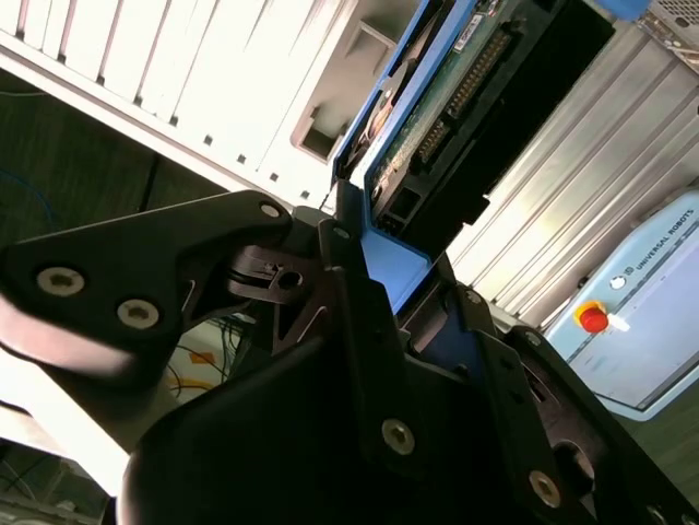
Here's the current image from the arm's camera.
Query: Which of pixel column 308, row 341 and pixel column 654, row 329 is at the greater distance from the camera?
1: pixel column 654, row 329 2: pixel column 308, row 341
Result: 1: pixel column 654, row 329
Query: Estimate how far from the lens pixel column 471, row 119 is.
1: 0.245 metres 2: 0.053 metres 3: 0.114 metres 4: 0.527 metres
Result: 3: 0.114 metres
Query: Which is the far one, pixel column 498, row 360 or pixel column 543, row 148?
1: pixel column 543, row 148 2: pixel column 498, row 360
Result: 1: pixel column 543, row 148
